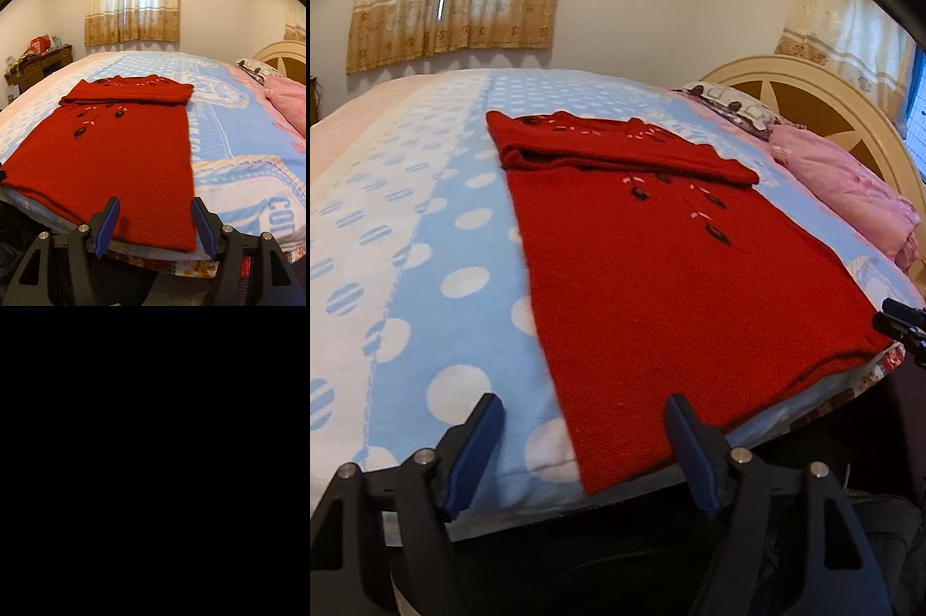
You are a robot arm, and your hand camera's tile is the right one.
Question: Can you estimate how far the red sweater @ (667, 285) is from the point at (628, 329) in centimeters? Format: JSON
Answer: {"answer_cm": 4.7}

Question: Can you estimate how far the point at (654, 452) is from the blue polka-dot bedspread @ (449, 264) in centimeters? Format: JSON
Answer: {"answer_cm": 15.8}

Question: Can you estimate how far the point at (334, 366) is from the point at (544, 309) in centimeters? Format: JSON
Answer: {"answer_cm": 12.3}

